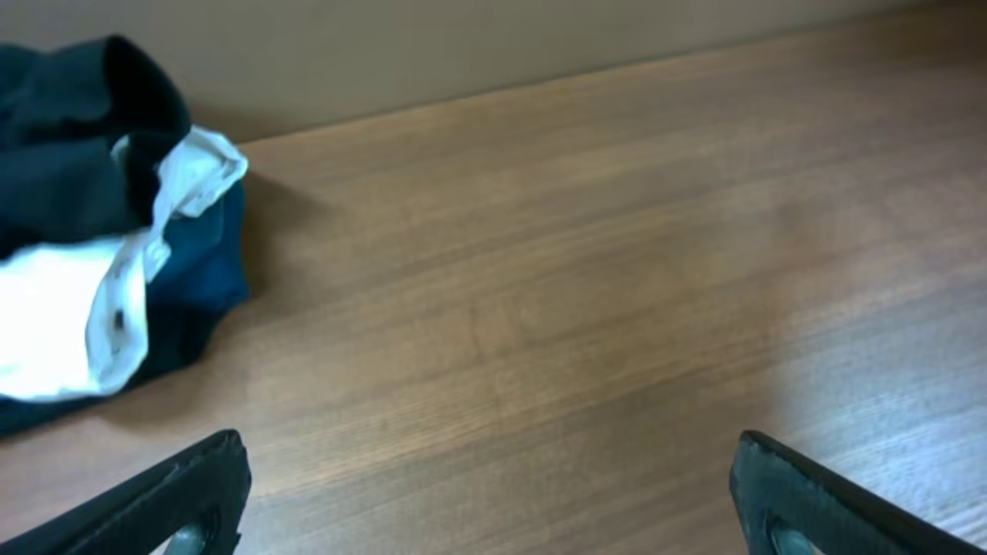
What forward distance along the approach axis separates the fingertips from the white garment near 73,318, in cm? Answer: 16.6
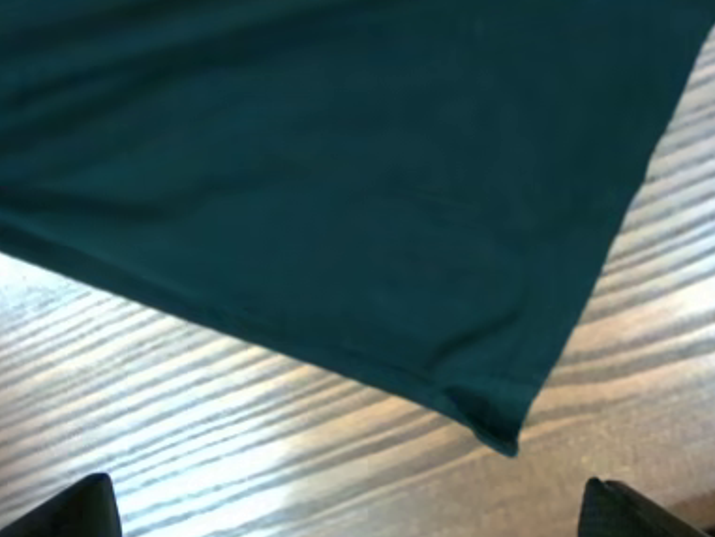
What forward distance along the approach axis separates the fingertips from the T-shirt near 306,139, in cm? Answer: 17.0
